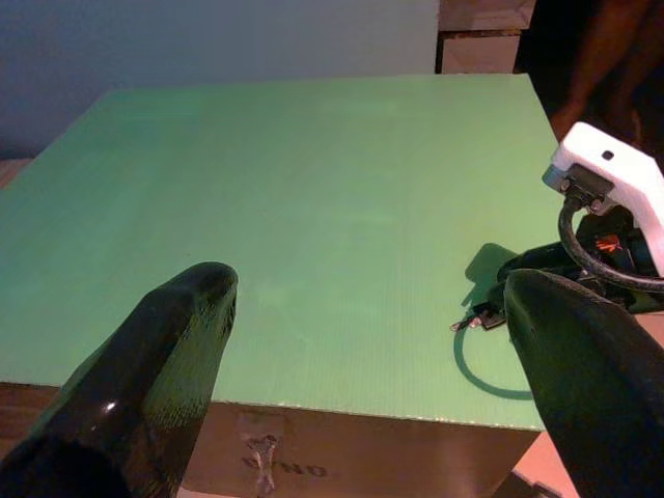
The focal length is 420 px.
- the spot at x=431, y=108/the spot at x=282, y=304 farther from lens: the spot at x=431, y=108
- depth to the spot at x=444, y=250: 0.351 m
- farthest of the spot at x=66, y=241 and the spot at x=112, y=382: the spot at x=66, y=241
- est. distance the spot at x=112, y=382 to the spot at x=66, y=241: 0.393 m
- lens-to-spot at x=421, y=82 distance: 0.555 m
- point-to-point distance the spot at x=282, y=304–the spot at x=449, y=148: 0.255 m
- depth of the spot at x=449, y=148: 0.446 m
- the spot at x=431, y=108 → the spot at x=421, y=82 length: 0.072 m
